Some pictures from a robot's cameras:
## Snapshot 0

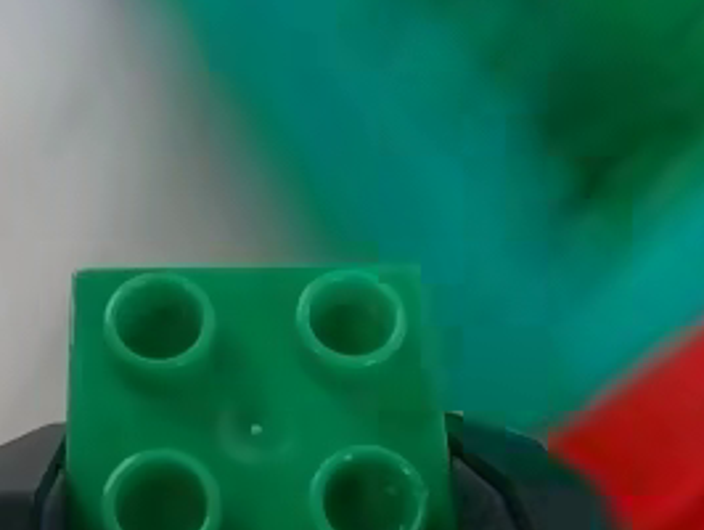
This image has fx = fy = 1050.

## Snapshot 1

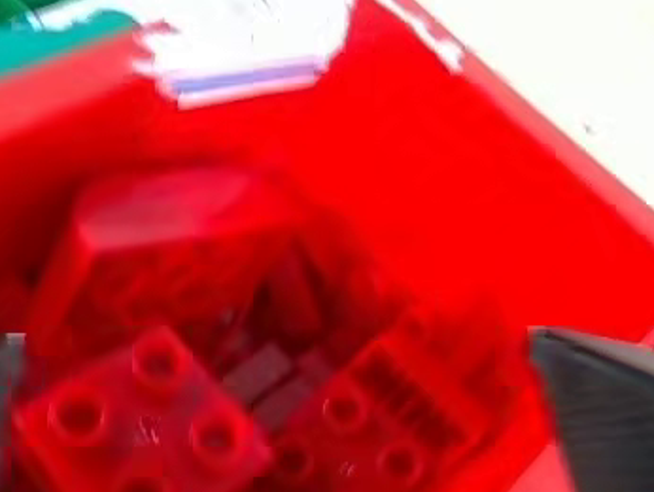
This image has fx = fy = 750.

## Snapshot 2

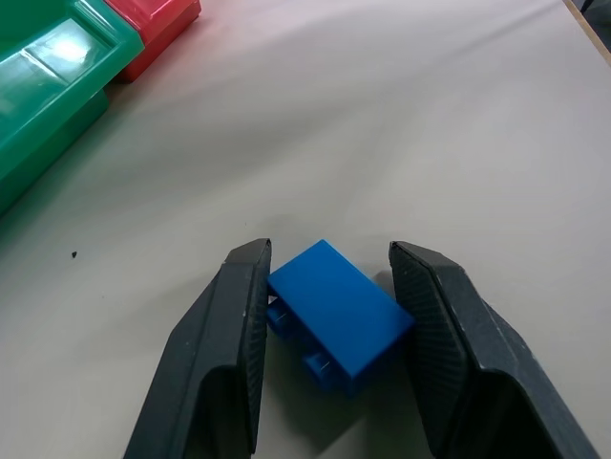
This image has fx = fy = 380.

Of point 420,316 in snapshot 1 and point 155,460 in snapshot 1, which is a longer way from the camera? point 420,316 in snapshot 1
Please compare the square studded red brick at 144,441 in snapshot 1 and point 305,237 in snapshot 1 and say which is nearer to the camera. square studded red brick at 144,441 in snapshot 1
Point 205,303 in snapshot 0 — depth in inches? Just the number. 3.5
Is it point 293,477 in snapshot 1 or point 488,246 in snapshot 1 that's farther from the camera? point 488,246 in snapshot 1
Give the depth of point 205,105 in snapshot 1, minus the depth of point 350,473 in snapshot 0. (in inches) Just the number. 2.7
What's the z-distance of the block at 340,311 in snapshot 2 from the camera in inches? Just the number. 3.4
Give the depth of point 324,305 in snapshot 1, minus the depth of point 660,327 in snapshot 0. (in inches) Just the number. 2.7
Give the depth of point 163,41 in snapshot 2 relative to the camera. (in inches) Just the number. 9.3
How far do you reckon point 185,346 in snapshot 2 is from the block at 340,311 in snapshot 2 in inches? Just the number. 1.4
